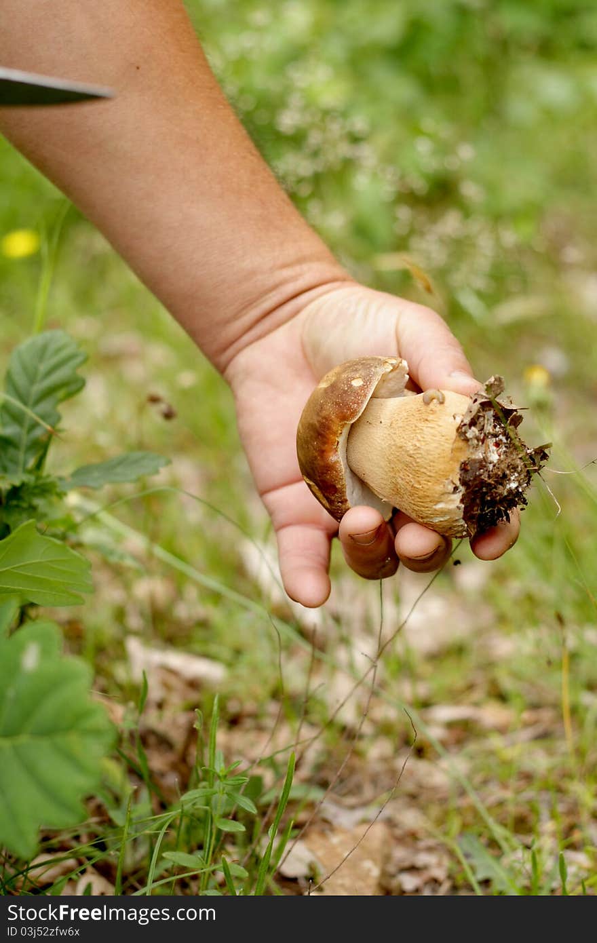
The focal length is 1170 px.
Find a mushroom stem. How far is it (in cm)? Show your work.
Pixel: (414, 456)
Opposite edges: (388, 400), (450, 536)
Size in pixels = sqrt((450 - 388)^2 + (536 - 400)^2) = 149 px
Actual size: about 6.4 cm
Depth = focal length * actual size / size in pixels = 1170 * 6.4 / 149 = 50.3 cm
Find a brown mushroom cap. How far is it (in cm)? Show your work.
Pixel: (336, 428)
Opposite edges: (324, 507), (362, 358)
Size in pixels = sqrt((362 - 324)^2 + (507 - 358)^2) = 154 px
Actual size: about 6.8 cm
Depth = focal length * actual size / size in pixels = 1170 * 6.8 / 154 = 51.7 cm
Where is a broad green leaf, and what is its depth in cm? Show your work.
Pixel: (117, 469)
Opposite edges: (65, 482), (168, 458)
Size in pixels = sqrt((168 - 65)^2 + (482 - 458)^2) = 106 px
Actual size: about 4.8 cm
Depth = focal length * actual size / size in pixels = 1170 * 4.8 / 106 = 53.0 cm
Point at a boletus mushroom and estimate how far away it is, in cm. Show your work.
Pixel: (414, 449)
Opposite edges: (299, 422), (531, 475)
Size in pixels = sqrt((531 - 299)^2 + (475 - 422)^2) = 238 px
Actual size: about 10.3 cm
Depth = focal length * actual size / size in pixels = 1170 * 10.3 / 238 = 50.6 cm
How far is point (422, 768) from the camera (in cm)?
61.9
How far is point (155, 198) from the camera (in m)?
0.58
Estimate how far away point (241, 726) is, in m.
0.64
